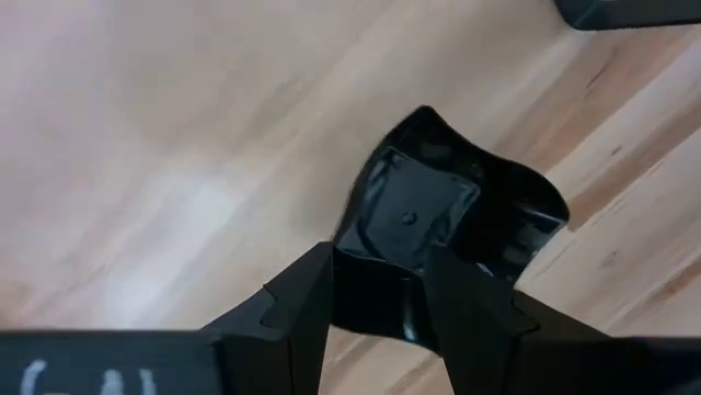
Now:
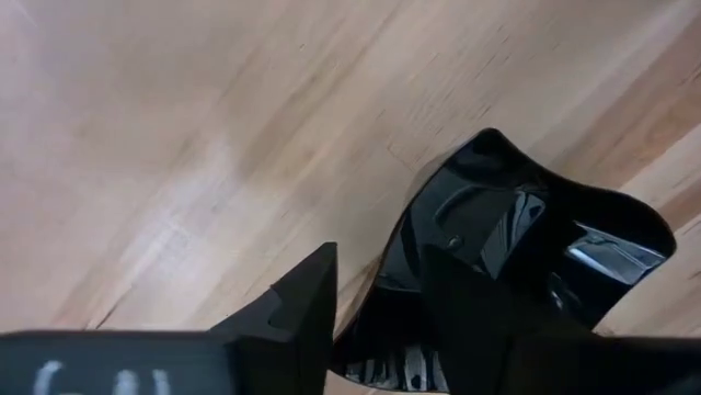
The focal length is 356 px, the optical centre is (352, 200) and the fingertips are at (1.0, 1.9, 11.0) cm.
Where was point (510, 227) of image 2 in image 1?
[455, 205]
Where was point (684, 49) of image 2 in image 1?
[573, 74]
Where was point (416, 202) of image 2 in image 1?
[371, 174]
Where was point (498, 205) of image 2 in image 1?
[445, 185]
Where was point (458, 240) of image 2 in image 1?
[411, 216]
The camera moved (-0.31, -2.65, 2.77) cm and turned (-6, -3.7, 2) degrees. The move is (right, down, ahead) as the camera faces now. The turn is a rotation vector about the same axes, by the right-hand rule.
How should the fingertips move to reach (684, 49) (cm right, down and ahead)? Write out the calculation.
Match in image 1: (573, 74)
Lens distortion: small
With the camera's turn undone = (573, 74) rotated by (6, 3.7, -2) degrees = (612, 14)
Parallax in x = 612 − 684 = -72 px
Pixels from centre = 612 − 352 = 260 px
Depth = (focal length × move right − pixels from centre × move ahead) ÷ parallax = (356 × (-0.31) − 260 × 2.77) ÷ (-72) = (-110.36 − 720.2) ÷ (-72) = -830.56 ÷ (-72) = 11.5 cm
Right of the camera = (x − centre x) × depth ÷ focal length = (684 − 352) × 11.5 ÷ 356 = 10.7 cm
Down from the camera = (y − centre y) × depth ÷ focal length = (49 − 200) × 11.5 ÷ 356 = -4.9 cm
Offset = (right, down, depth) − fingertips = (10.7, -4.9, 11.5) − (1.0, 1.9, 11.0) = (9.7, -6.8, 0.5) cm
Between the fingers? no
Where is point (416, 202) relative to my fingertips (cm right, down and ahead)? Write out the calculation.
Match in image 1: (371, 174)
Lens distortion: small
With the camera's turn undone = (371, 174) rotated by (6, 3.7, -2) degrees = (393, 135)
Parallax in y = 135 − 202 = -67 px
Pixels from centre = 135 − 200 = -65 px
Depth = (focal length × move down − pixels from centre × move ahead) ÷ parallax = (356 × (-2.65) − (-65) × 2.77) ÷ (-67) = (-943.4 − (-180.05)) ÷ (-67) = -763.35 ÷ (-67) = 11.4 cm
Right of the camera = (x − centre x) × depth ÷ focal length = (416 − 352) × 11.4 ÷ 356 = 2.0 cm
Down from the camera = (y − centre y) × depth ÷ focal length = (202 − 200) × 11.4 ÷ 356 = 0.1 cm
Offset = (right, down, depth) − fingertips = (2.0, 0.1, 11.4) − (1.0, 1.9, 11.0) = (1.0, -1.8, 0.4) cm
Between the fingers? maybe
